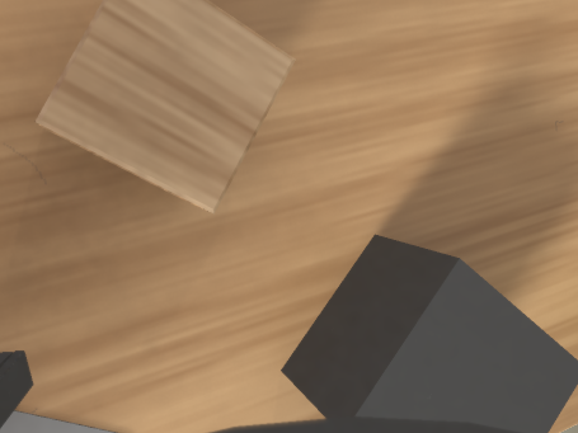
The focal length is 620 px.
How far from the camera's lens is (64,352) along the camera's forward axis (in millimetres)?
194

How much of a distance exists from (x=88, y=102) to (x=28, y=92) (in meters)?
0.048

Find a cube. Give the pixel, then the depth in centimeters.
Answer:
(167, 85), 15.2 centimeters

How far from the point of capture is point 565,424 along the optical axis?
26.6 cm

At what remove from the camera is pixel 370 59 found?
217mm

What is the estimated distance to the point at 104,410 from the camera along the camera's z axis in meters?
0.200

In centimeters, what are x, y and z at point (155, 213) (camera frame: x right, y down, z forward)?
(-4.2, -0.1, 19.9)

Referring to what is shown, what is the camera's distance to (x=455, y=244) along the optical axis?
237mm

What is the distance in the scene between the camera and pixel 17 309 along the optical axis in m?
0.189

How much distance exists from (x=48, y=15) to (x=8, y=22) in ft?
0.035

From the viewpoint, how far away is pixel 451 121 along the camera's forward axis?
0.230 meters

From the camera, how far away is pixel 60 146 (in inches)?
7.42

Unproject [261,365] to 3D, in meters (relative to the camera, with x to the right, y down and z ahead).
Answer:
(-0.010, 0.052, 0.215)

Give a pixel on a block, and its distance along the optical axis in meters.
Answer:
[430,347], 0.173 meters
